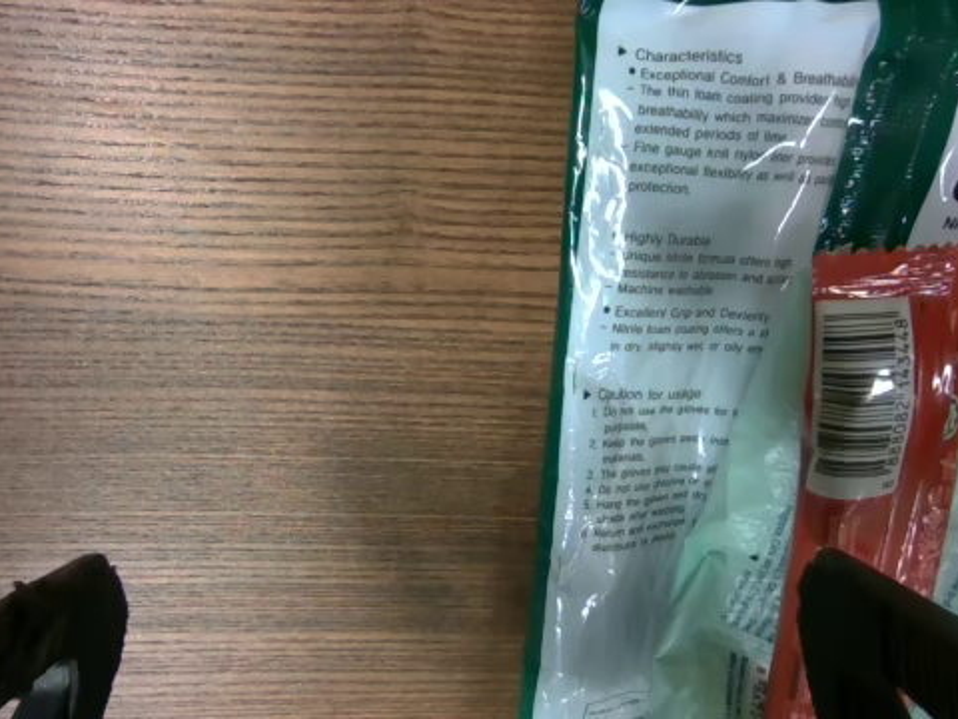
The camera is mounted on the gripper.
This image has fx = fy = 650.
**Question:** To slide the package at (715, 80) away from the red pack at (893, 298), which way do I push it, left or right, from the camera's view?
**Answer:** left

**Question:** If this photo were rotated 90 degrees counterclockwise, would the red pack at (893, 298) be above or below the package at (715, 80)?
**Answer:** above

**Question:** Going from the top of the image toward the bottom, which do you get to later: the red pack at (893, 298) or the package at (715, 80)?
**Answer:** the red pack

